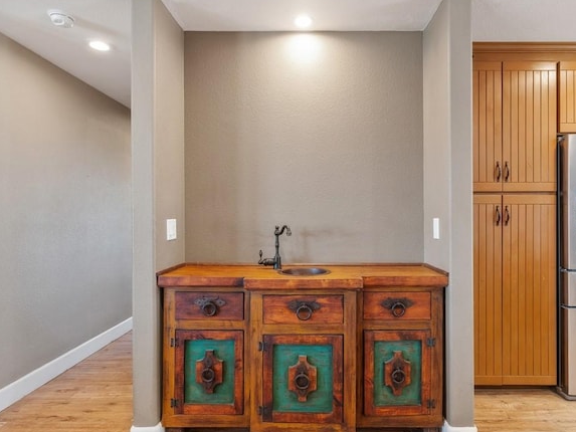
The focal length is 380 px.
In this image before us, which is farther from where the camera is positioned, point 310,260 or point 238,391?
point 310,260

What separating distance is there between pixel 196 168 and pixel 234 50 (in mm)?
849

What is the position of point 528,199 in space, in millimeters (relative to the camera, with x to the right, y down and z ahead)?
(1729, -119, 2665)

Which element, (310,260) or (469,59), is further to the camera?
(310,260)

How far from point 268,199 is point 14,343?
2.08 metres

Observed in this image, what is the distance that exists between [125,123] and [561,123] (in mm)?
4176

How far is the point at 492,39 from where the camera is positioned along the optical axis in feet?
8.58

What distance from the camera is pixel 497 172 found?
2673 mm

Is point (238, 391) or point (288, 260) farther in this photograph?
point (288, 260)

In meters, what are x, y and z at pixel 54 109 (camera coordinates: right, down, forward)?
(-1.94, -0.89, 3.21)

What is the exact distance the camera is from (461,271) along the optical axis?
2.07 meters

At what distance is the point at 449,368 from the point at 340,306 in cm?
71

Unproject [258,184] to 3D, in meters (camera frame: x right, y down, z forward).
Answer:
(-0.20, -0.22, 2.61)

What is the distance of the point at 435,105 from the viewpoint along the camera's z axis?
2.31 m

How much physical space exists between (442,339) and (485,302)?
79cm

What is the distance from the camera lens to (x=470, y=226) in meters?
2.07

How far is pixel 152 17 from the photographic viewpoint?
82.7 inches

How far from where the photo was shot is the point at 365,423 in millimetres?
2106

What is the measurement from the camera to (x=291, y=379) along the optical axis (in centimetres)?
205

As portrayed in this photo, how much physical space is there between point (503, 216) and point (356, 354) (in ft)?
4.98

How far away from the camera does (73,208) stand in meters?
3.44
